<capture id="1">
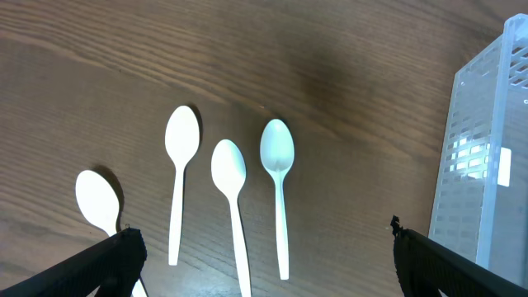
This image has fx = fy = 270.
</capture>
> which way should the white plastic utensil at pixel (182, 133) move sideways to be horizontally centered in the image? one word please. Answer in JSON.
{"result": "right"}
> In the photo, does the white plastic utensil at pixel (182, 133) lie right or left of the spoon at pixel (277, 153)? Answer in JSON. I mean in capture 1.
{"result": "left"}
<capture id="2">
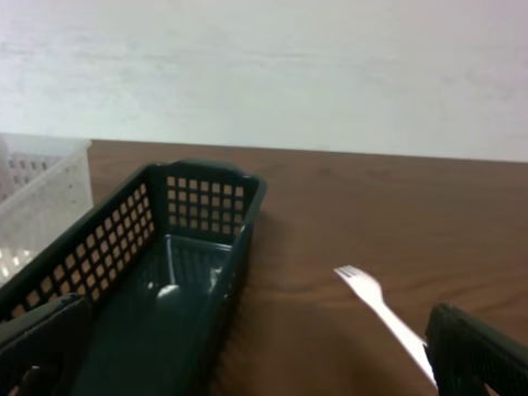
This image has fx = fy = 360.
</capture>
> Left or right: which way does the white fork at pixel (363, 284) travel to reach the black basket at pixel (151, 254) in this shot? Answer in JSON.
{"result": "left"}
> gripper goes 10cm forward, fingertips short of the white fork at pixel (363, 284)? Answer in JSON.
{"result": true}
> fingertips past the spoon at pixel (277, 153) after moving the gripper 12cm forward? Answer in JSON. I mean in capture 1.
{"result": false}
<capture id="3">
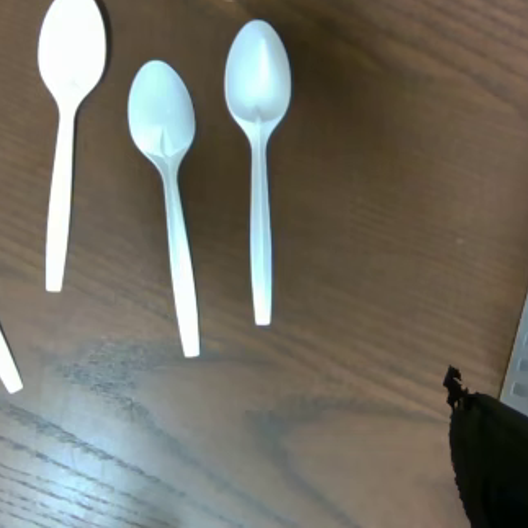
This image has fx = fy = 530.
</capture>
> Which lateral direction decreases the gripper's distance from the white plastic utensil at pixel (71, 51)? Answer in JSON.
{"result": "left"}
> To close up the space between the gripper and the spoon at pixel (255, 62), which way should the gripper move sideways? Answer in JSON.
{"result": "right"}
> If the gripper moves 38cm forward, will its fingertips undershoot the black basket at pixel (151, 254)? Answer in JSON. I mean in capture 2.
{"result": false}
